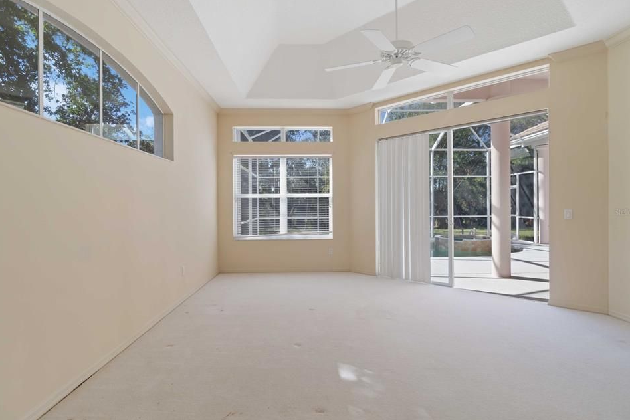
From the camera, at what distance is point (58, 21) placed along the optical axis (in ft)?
7.29

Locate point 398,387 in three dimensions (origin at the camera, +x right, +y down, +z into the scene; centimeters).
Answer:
(54, 115, 211)

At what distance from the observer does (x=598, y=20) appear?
10.3 ft

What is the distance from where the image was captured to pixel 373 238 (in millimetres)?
5559

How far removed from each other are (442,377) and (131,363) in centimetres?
227

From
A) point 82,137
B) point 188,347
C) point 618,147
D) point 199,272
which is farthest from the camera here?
point 199,272

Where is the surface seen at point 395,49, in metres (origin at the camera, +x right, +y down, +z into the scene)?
(0.68, -1.35, 2.76)

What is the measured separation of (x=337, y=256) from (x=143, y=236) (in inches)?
139

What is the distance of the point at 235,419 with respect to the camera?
1804mm

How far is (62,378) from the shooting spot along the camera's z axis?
2015 mm

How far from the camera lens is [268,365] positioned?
2.40m

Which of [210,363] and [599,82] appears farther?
[599,82]

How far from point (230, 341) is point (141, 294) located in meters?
0.99

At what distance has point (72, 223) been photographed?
7.00 ft

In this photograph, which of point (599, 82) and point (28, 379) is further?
point (599, 82)

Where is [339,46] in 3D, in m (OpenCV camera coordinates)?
(0.34, -2.24, 4.48)

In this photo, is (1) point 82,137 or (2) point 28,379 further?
(1) point 82,137

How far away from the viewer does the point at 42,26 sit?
2088 mm

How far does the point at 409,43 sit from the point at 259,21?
6.49 feet

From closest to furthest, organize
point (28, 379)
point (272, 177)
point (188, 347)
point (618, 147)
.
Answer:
point (28, 379)
point (188, 347)
point (618, 147)
point (272, 177)

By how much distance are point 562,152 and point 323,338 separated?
346 cm

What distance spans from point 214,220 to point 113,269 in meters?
2.99

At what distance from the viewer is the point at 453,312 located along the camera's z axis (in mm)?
3668
